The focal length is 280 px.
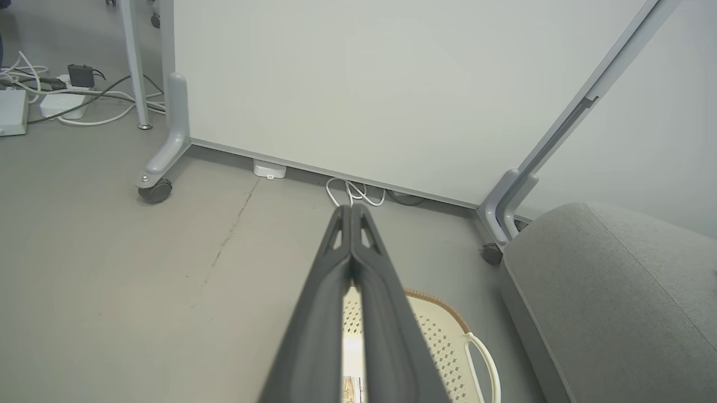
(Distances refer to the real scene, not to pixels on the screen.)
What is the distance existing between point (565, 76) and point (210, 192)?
95.1 centimetres

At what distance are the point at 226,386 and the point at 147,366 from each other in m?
0.12

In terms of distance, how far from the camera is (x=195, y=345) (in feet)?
1.47

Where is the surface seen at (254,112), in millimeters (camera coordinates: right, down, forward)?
(-267, -207, 698)

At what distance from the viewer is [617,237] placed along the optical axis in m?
0.48

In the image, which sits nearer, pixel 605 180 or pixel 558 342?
pixel 558 342

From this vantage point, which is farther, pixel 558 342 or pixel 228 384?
pixel 558 342

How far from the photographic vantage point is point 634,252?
0.45 metres

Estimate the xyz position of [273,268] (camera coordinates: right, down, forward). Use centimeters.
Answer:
(-18.9, 16.7, 60.3)

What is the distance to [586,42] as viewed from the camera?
61.7 cm

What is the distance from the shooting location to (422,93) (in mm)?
681

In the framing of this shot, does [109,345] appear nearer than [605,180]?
Yes

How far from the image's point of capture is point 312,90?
2.191 ft

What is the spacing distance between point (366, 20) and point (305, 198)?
480mm

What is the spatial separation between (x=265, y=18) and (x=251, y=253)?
0.51 m

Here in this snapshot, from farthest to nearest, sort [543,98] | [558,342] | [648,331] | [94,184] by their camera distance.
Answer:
[543,98] > [94,184] > [558,342] > [648,331]

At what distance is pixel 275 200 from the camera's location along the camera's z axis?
0.76 meters

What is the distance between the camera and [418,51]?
2.038 ft

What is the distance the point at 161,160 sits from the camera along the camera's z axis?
25.14 inches

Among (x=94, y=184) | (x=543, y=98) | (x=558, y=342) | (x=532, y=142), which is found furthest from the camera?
(x=532, y=142)

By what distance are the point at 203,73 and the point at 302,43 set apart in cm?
24.8

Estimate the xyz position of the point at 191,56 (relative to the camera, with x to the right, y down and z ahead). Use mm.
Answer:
(-380, -311, 609)

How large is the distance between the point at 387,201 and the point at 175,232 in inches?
23.63
